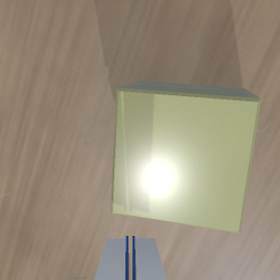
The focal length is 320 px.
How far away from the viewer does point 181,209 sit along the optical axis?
10.8cm

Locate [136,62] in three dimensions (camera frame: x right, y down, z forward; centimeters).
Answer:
(-0.1, -3.5, 14.3)

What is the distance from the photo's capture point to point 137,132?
10.4 cm

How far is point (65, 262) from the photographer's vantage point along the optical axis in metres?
0.175

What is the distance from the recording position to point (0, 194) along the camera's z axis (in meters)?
0.173

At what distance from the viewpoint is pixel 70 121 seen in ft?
0.510

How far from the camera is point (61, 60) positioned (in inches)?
5.87

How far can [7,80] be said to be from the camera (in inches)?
6.16

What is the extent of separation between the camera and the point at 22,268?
181 millimetres

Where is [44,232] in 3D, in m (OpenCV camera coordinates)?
(-0.052, 0.050, 0.173)

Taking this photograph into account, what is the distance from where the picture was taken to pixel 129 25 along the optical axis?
140 mm

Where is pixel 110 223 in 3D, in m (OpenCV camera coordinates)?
(-0.016, 0.043, 0.164)
